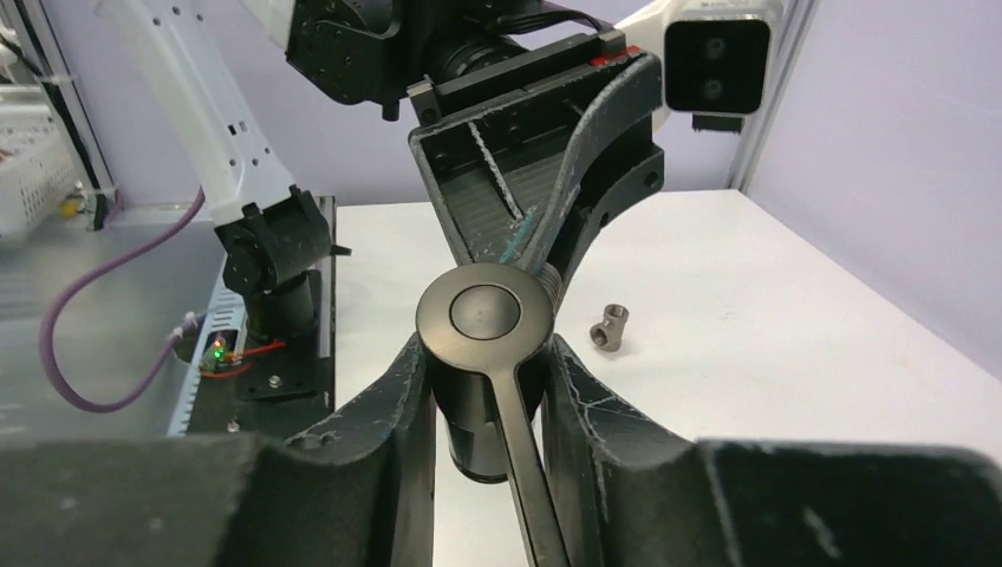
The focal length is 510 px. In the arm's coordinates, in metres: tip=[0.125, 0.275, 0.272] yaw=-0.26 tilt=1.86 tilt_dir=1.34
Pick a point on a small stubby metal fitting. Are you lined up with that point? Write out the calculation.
Small stubby metal fitting: at (606, 331)
Spot straight below the gripper: below the picture
Error right in the picture: about 0.128 m
Error up in the picture: about 0.290 m
Picture right, in the arm's axes = (cos(yaw), sin(yaw)) = (cos(-0.26), sin(-0.26)) = (0.966, -0.257)
Picture up, in the arm's axes = (-sin(yaw), cos(yaw)) = (0.257, 0.966)
Move = error right * picture right + error up * picture up = 0.128 * (0.966, -0.257) + 0.290 * (0.257, 0.966) = (0.198, 0.247) m
Target = tip + move = (0.125, 0.275) + (0.198, 0.247) = (0.323, 0.522) m
Distance to move = sqrt(0.198^2 + 0.247^2) = 0.317 m
Lined up (within 0.02 m)? 0.317 >= 0.02, so no
